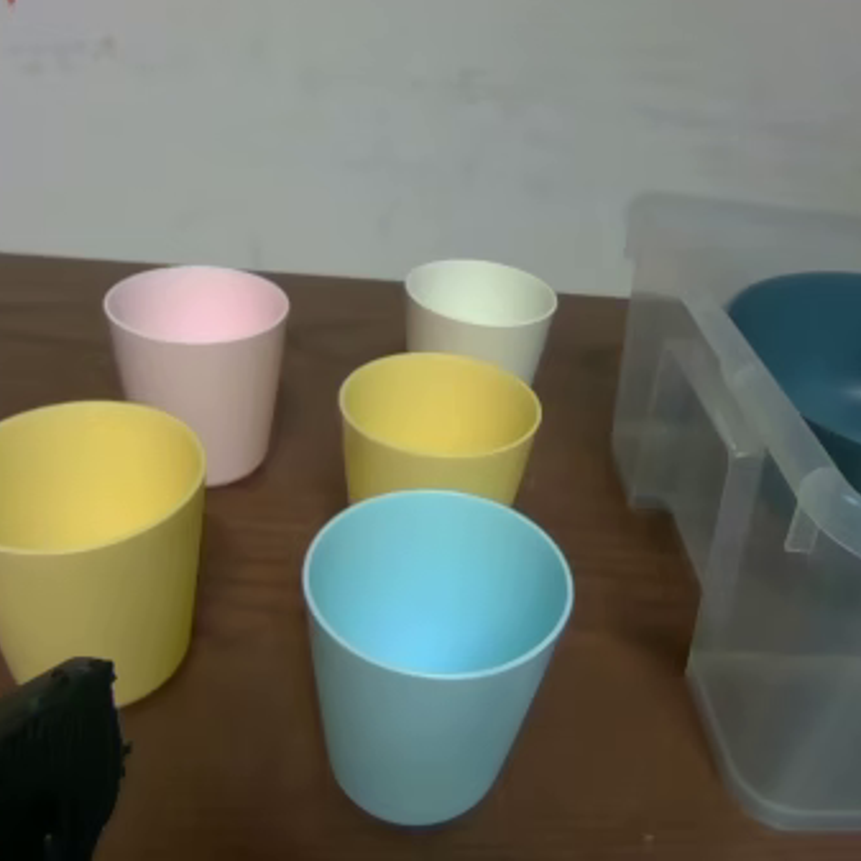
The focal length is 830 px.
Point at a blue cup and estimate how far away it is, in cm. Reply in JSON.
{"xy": [438, 578], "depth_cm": 27.6}
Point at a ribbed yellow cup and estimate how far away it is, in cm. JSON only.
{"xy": [70, 489], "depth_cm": 29.0}
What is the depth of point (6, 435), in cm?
26.7
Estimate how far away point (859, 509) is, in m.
0.20
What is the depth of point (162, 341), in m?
0.33
